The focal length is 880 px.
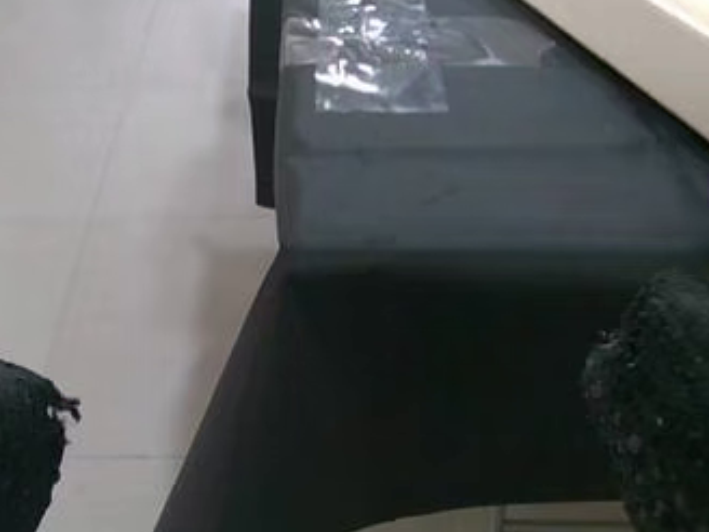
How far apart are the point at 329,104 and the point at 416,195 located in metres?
0.078

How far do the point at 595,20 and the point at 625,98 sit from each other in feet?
0.148

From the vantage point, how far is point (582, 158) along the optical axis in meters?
0.345

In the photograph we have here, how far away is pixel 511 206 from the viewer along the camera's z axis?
0.316 meters

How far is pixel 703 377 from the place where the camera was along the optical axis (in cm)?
8.4

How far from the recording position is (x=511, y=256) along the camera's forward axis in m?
0.296

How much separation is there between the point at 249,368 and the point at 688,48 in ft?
0.685

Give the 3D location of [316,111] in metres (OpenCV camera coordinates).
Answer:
(-0.016, -0.063, 0.369)

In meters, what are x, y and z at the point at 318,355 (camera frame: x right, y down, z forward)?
(-0.012, 0.030, 0.293)

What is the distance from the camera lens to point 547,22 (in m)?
0.454

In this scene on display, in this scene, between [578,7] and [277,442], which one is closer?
[277,442]

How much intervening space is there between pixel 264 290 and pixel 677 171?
16.2 cm

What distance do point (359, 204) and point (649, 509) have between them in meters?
0.231

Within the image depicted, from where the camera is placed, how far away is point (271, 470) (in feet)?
0.999

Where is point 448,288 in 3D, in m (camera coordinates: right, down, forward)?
(0.030, 0.008, 0.291)

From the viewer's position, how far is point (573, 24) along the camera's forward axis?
0.426m

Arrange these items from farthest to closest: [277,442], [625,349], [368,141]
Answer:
[368,141], [277,442], [625,349]

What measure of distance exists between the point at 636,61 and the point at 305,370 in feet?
0.660

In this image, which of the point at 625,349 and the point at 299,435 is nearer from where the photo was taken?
the point at 625,349

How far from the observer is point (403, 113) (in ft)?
1.213

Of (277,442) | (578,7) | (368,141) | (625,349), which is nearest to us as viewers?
(625,349)

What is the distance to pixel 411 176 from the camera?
329mm
